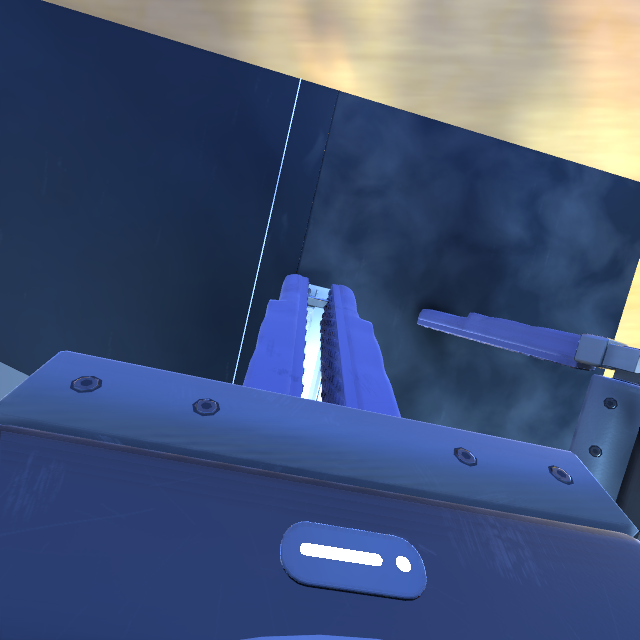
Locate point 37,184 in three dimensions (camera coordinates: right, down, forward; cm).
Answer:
(-17.6, -8.5, 23.2)

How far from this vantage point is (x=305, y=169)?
0.246 m

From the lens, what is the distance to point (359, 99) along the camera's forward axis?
244mm

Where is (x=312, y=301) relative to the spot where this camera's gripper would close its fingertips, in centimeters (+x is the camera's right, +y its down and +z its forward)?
(-0.1, 0.0, -0.6)

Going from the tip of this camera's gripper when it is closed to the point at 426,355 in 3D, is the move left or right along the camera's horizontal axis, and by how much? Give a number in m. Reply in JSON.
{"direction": "right", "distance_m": 0.079}

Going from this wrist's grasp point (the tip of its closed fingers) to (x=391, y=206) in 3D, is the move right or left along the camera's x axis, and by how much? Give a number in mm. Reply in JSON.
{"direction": "right", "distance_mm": 51}

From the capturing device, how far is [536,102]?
256 millimetres

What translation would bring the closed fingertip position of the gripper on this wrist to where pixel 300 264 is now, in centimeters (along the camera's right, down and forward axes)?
(-1.1, -2.9, 6.7)

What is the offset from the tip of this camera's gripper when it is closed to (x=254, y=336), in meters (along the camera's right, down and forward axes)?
(-0.042, 0.020, 0.069)

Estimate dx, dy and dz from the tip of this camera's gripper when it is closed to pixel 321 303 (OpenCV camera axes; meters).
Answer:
(0.003, 0.001, -0.006)

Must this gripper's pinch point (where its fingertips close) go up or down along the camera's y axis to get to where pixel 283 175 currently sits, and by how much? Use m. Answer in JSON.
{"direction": "up", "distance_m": 0.086}

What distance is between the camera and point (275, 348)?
0.112 meters

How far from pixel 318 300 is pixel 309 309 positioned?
2.0 cm

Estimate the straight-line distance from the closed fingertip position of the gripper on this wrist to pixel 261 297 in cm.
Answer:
7.7

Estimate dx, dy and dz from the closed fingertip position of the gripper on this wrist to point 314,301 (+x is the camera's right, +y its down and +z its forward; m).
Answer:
(0.000, 0.000, -0.007)

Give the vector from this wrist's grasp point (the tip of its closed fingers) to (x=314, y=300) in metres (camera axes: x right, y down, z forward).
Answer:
(0.000, 0.000, -0.009)

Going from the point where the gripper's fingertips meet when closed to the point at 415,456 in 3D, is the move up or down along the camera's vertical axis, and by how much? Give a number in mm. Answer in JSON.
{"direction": "down", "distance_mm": 34}

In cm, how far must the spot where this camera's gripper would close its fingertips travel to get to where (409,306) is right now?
10.1
